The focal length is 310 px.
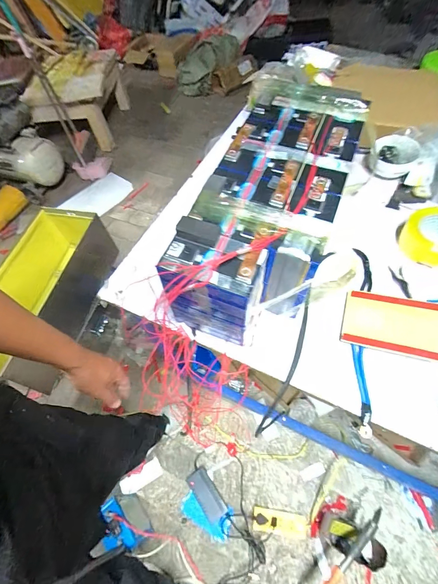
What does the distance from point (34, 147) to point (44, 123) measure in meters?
0.198

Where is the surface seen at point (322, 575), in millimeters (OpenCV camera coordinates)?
(322, 883, 950)

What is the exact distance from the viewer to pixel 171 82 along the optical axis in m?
2.319

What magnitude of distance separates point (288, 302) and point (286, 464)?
0.833m

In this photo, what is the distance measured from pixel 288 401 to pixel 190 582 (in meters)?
0.635

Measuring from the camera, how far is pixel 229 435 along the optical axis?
3.901ft

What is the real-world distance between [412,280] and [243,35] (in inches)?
88.32

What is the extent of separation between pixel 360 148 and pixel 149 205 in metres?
1.344

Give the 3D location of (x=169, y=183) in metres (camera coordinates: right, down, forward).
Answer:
(-0.322, -0.700, 1.977)

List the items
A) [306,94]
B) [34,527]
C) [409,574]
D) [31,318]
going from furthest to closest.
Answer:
1. [409,574]
2. [306,94]
3. [31,318]
4. [34,527]

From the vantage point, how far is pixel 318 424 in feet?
3.747

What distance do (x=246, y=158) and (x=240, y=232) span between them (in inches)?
7.32

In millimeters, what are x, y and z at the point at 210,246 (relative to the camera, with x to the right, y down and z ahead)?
(-13, -72, 481)

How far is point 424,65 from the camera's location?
2.869 ft

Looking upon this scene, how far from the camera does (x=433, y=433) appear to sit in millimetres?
498

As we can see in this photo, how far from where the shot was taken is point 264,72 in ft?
2.983

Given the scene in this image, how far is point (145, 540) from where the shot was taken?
1035 mm

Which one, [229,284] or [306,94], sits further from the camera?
[306,94]

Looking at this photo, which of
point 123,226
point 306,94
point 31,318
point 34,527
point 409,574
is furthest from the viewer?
point 123,226

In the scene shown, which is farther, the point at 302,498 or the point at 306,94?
the point at 302,498

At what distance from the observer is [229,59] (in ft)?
7.343

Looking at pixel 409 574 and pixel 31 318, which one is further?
pixel 409 574

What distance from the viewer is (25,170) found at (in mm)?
1860
